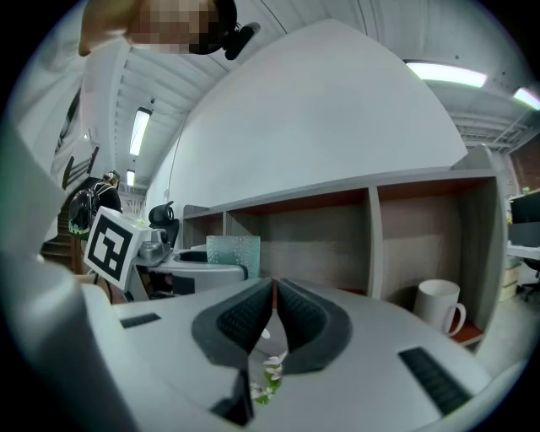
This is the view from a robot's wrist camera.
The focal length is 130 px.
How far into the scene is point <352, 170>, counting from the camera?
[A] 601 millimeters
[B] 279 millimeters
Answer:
B
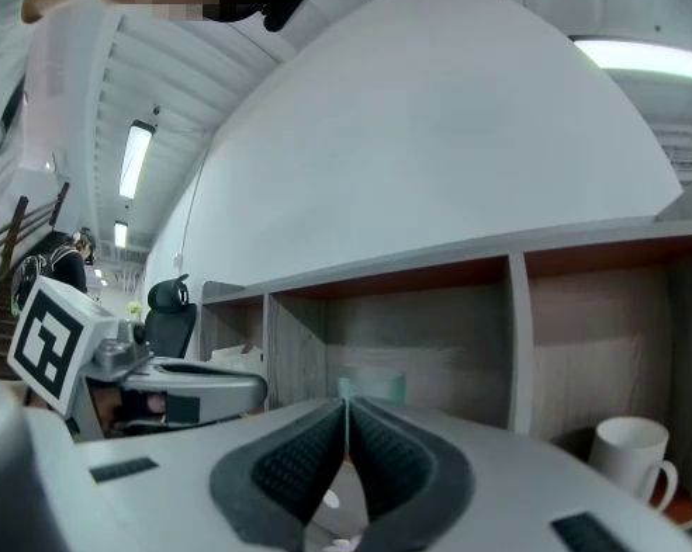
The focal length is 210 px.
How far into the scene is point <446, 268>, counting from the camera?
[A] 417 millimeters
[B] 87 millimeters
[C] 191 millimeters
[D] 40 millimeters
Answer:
C
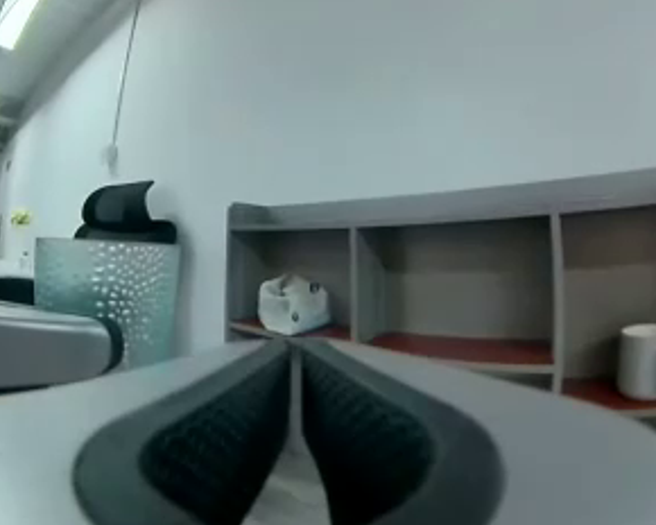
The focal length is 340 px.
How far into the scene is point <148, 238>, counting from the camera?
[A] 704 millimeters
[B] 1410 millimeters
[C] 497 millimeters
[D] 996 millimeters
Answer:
D
